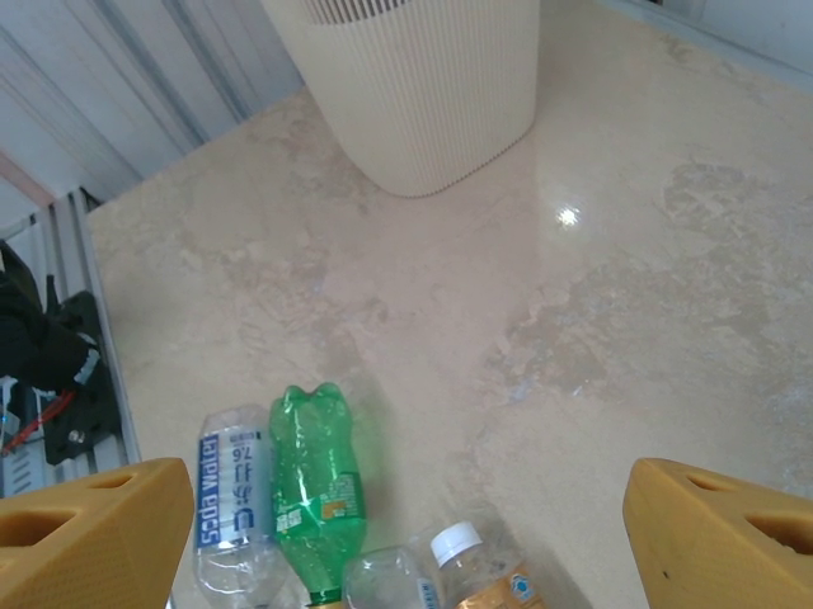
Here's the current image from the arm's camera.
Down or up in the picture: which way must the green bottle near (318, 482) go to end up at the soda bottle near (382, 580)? down
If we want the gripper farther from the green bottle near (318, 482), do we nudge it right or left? right
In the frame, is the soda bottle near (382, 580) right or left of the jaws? left
